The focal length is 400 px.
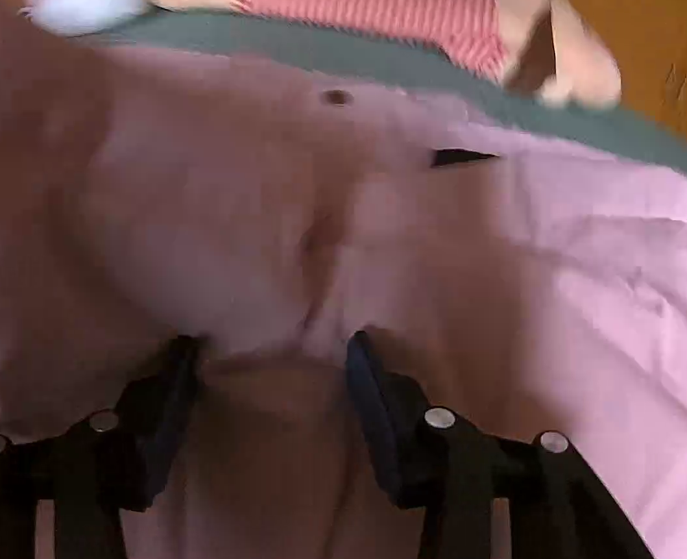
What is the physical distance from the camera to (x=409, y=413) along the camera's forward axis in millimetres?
83

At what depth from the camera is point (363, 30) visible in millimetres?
700

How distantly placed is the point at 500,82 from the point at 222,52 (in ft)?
1.689

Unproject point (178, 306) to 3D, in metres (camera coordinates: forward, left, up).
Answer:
(0.117, 0.051, -0.009)

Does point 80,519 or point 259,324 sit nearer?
point 80,519

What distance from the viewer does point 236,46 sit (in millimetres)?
567

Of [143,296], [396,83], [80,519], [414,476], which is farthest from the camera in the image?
[396,83]

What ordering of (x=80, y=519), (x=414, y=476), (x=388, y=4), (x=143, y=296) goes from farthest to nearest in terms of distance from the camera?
(x=388, y=4), (x=143, y=296), (x=414, y=476), (x=80, y=519)

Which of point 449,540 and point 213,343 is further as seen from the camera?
point 213,343

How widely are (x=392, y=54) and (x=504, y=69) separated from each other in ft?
0.737

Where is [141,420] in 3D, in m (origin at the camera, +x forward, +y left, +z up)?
(0.069, 0.039, -0.029)

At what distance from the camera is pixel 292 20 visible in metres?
0.692

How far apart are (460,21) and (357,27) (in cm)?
21.1

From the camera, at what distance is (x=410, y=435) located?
77 mm

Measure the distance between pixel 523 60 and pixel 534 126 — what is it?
176mm

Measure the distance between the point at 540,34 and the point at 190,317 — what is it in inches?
31.91

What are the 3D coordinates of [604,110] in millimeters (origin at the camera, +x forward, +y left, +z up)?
(744, -643, 372)

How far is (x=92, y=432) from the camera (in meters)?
0.063

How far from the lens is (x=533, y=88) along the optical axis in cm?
64.5

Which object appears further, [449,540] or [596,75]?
[596,75]

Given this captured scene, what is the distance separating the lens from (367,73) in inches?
22.43

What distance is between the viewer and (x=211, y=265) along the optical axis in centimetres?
12.1

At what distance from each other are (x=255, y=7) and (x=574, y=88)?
0.681 metres
